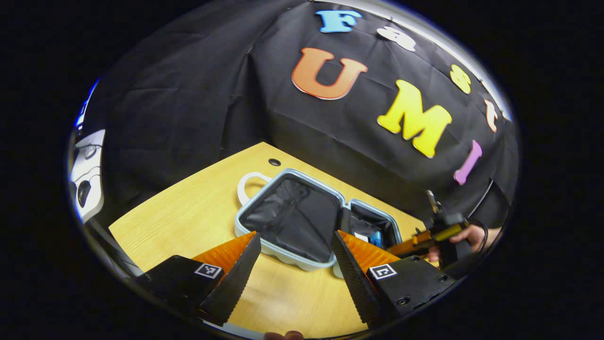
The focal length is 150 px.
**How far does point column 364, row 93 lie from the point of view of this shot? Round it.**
Estimated at 50 cm.

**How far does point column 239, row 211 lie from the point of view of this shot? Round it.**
Estimated at 23 cm.

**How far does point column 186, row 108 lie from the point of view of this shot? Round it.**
Estimated at 41 cm.

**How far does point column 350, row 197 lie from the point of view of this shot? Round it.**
Estimated at 58 cm.

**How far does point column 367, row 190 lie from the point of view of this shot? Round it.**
Estimated at 66 cm.

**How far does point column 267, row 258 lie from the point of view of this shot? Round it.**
Estimated at 23 cm.

